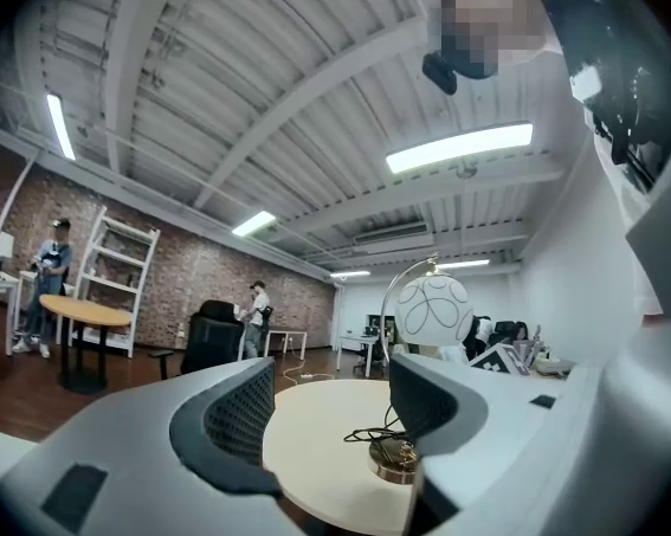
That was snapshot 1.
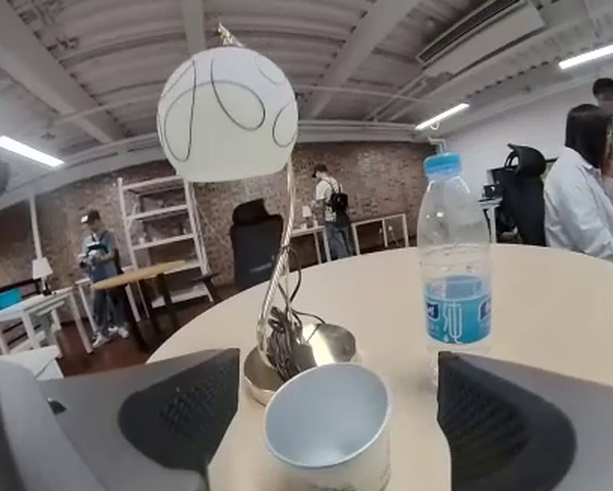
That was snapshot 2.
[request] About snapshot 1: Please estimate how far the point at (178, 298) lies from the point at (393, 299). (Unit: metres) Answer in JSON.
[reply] {"answer_m": 5.72}
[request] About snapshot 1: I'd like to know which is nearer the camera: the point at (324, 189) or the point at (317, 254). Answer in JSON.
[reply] {"answer": "point at (324, 189)"}
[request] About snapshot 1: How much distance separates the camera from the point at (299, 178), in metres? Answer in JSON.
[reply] {"answer_m": 2.42}
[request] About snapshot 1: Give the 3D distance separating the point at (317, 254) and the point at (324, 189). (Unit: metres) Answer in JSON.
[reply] {"answer_m": 2.54}
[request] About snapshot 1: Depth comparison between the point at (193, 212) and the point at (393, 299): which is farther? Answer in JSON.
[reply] {"answer": "point at (393, 299)"}
